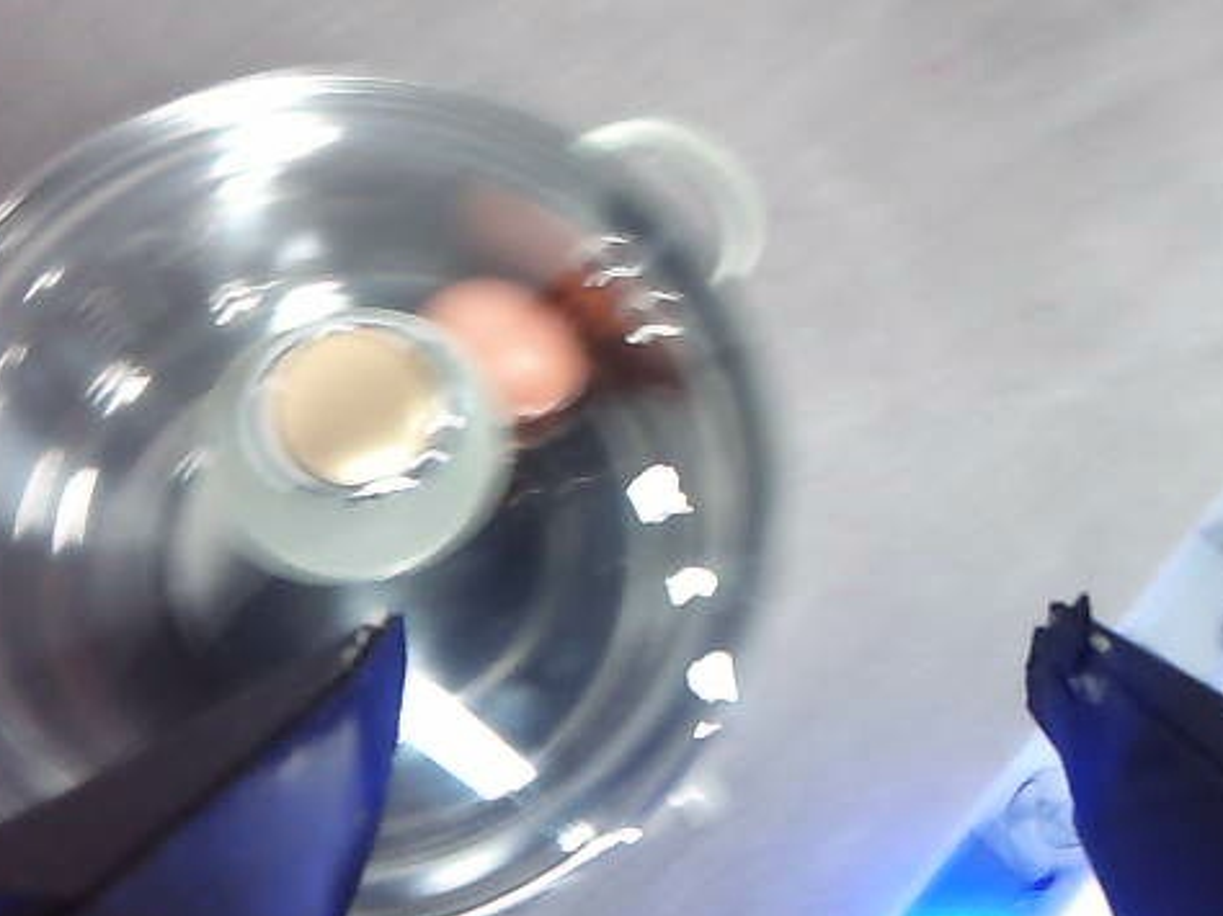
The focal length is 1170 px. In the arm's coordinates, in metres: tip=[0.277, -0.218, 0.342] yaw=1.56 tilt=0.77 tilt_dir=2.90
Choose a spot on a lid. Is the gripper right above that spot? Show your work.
Lid: pixel (331, 488)
Spot straight below the gripper: (535, 818)
Gap right in the image ≈ -0.064 m
Gap up in the image ≈ 0.065 m
Image right, in the arm's axes = (cos(yaw), sin(yaw)) = (cos(1.56), sin(1.56)) = (0.011, 1.000)
Image up, in the arm's axes = (-sin(yaw), cos(yaw)) = (-1.000, 0.011)
Move = gap right × image right + gap up × image up = -0.064 × (0.011, 1.000) + 0.065 × (-1.000, 0.011) = (-0.066, -0.063) m
Goal = tip + move = (0.277, -0.218) + (-0.066, -0.063) = (0.211, -0.281) m
Distance to move = √((-0.066)² + (-0.063)²) = 0.091 m
Lined up (within 0.02 m)? 0.091 ≥ 0.02, so no
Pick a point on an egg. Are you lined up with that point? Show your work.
Egg: pixel (507, 341)
Spot straight below the gripper: (535, 818)
Gap right in the image ≈ -0.024 m
Gap up in the image ≈ 0.157 m
Image right, in the arm's axes = (cos(yaw), sin(yaw)) = (cos(1.56), sin(1.56)) = (0.011, 1.000)
Image up, in the arm's axes = (-sin(yaw), cos(yaw)) = (-1.000, 0.011)
Move = gap right × image right + gap up × image up = -0.024 × (0.011, 1.000) + 0.157 × (-1.000, 0.011) = (-0.157, -0.022) m
Goal = tip + move = (0.277, -0.218) + (-0.157, -0.022) = (0.120, -0.240) m
Distance to move = √((-0.157)² + (-0.022)²) = 0.159 m
Lined up (within 0.02 m)? 0.159 ≥ 0.02, so no
